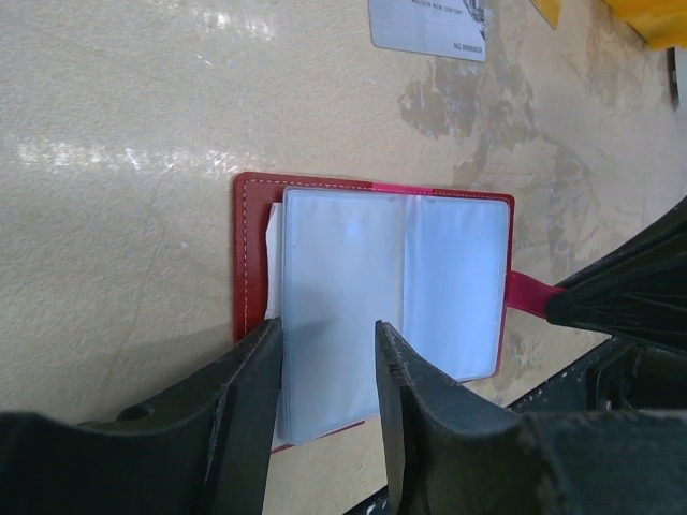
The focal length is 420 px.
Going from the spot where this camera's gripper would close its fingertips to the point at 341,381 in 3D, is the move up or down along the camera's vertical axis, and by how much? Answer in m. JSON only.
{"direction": "down", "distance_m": 0.024}

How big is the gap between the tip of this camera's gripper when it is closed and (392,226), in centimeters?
5.5

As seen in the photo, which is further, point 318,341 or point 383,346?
point 318,341

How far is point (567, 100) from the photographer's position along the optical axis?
29.7cm

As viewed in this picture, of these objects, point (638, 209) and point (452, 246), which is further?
point (638, 209)

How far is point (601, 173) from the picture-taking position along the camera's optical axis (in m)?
0.352

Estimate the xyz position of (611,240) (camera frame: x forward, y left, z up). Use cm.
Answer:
(38.3, -24.1, 1.9)

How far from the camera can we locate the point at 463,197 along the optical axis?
8.23 inches

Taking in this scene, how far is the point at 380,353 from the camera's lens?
119mm

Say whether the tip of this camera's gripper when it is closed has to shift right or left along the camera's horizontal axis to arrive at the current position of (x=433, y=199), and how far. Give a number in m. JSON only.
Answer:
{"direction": "right", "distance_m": 0.046}

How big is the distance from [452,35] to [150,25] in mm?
146

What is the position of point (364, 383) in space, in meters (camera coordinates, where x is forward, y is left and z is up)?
(0.177, -0.006, -0.052)

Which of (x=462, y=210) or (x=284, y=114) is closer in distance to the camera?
(x=284, y=114)

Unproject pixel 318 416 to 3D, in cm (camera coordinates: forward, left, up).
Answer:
(16.4, 1.3, -6.1)

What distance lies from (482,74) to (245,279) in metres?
0.174

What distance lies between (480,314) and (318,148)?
0.394ft

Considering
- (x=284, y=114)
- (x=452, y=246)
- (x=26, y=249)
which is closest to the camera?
(x=26, y=249)

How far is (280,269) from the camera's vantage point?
5.89 inches

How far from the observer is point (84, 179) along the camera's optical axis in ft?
0.368

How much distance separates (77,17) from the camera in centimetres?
10.8

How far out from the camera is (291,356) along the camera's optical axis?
0.155 metres

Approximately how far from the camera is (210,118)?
5.24 inches

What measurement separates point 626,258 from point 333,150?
0.485ft

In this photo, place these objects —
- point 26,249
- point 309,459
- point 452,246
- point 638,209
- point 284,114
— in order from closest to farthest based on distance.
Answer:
point 26,249, point 284,114, point 309,459, point 452,246, point 638,209

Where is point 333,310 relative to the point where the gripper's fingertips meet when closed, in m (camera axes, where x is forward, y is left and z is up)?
(0.016, -0.002, 0.005)

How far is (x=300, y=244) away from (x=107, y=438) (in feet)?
0.376

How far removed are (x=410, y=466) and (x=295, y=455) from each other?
4.44 inches
